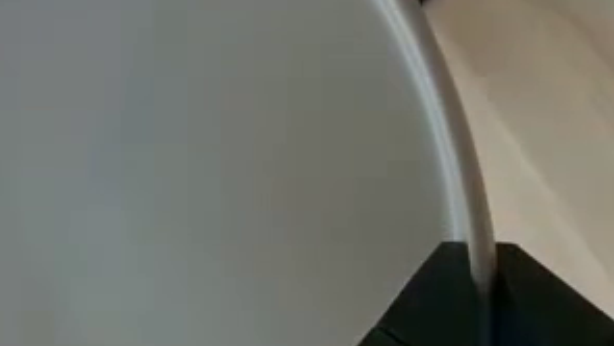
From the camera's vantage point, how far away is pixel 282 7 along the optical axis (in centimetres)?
12.4

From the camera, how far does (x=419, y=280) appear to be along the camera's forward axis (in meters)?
0.089

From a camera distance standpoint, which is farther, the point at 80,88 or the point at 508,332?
the point at 80,88

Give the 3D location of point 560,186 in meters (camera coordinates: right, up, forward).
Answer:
(0.124, -0.007, 0.315)

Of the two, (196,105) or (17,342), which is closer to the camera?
(196,105)

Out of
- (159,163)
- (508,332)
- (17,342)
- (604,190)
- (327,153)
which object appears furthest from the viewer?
(604,190)

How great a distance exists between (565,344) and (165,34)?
10.3cm

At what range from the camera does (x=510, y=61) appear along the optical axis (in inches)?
12.73

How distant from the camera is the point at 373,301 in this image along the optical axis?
0.125m

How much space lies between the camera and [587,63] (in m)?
0.290

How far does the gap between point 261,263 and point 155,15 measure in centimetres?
5.4

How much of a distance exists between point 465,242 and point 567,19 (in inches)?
9.14

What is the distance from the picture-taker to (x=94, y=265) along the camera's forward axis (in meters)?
0.166

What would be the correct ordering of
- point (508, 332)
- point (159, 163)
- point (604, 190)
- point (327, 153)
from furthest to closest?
point (604, 190), point (159, 163), point (327, 153), point (508, 332)

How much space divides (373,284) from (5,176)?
0.318 feet

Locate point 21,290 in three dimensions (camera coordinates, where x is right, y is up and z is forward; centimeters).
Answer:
(-6.7, -2.8, 17.5)

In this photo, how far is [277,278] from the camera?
13.9cm

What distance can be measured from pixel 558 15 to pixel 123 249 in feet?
0.741

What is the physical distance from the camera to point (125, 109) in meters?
0.153

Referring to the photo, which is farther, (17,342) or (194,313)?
(17,342)

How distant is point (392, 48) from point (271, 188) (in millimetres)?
40

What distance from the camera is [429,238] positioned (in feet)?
0.376

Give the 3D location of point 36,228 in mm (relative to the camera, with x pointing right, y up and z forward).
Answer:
(-62, -13, 172)
